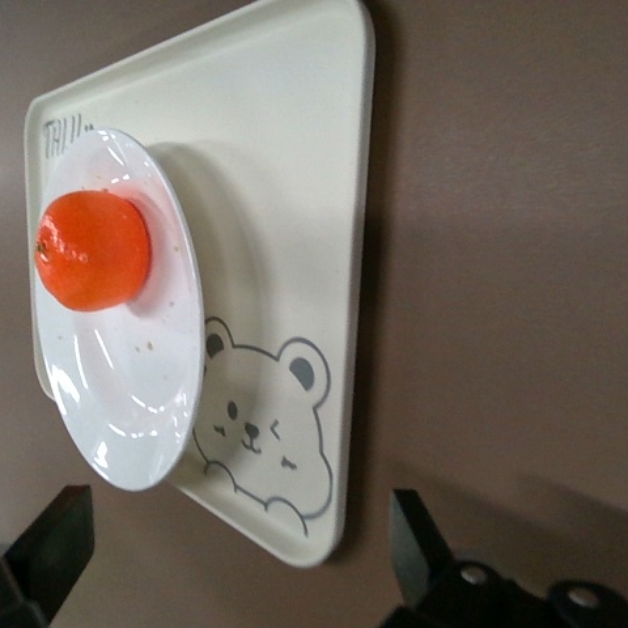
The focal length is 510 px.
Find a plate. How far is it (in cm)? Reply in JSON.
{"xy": [134, 419], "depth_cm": 36.3}
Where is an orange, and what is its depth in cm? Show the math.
Pixel: (94, 250)
Edges: (92, 191), (92, 310)
Apparent size = 310 - 191 = 119 px
Real size ≈ 7.2 cm
Depth = focal length · real size / apparent size = 510 · 7.2 / 119 = 30.9 cm
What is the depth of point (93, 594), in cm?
47.5
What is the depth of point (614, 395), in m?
0.15
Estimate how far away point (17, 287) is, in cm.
54.6
